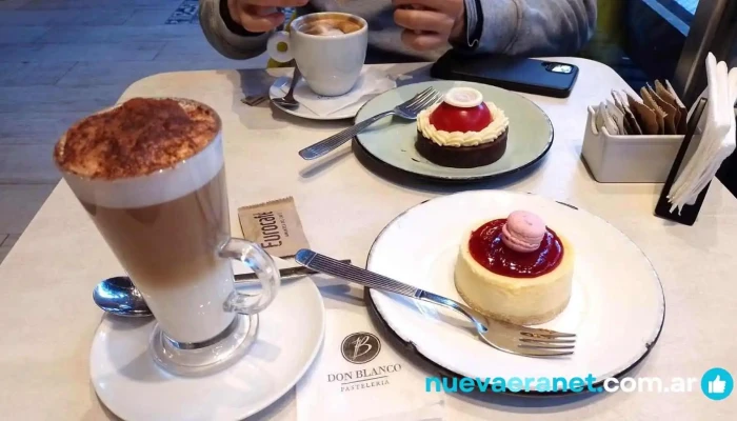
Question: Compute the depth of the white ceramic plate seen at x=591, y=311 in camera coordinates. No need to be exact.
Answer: The depth is 521 mm.

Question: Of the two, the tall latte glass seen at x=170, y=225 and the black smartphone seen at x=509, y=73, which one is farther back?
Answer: The black smartphone is farther.

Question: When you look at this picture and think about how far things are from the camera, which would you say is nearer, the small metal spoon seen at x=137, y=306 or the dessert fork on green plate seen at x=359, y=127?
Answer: The small metal spoon is closer to the camera.

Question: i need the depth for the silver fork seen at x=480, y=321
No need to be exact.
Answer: Around 510 mm.

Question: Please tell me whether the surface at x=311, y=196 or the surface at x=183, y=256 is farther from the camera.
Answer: The more distant is the surface at x=311, y=196.

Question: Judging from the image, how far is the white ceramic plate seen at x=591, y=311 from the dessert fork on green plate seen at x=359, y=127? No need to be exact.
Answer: I'd say 272 mm.

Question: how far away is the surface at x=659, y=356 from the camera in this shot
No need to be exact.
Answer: The depth is 498 mm.

